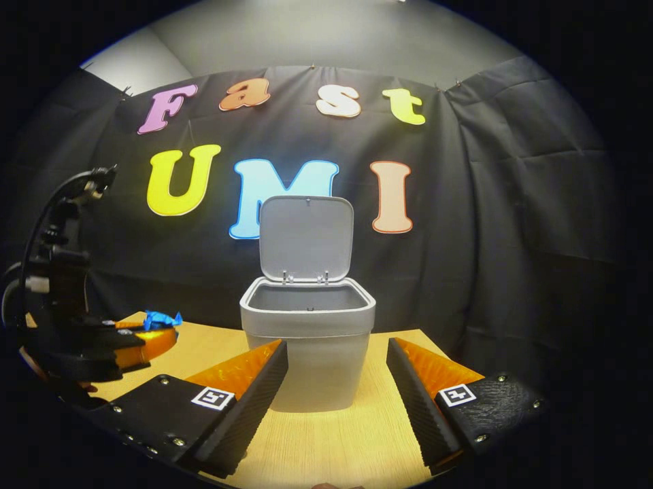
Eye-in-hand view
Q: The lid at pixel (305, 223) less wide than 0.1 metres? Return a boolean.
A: false
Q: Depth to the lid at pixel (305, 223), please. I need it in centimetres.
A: about 42.5 centimetres
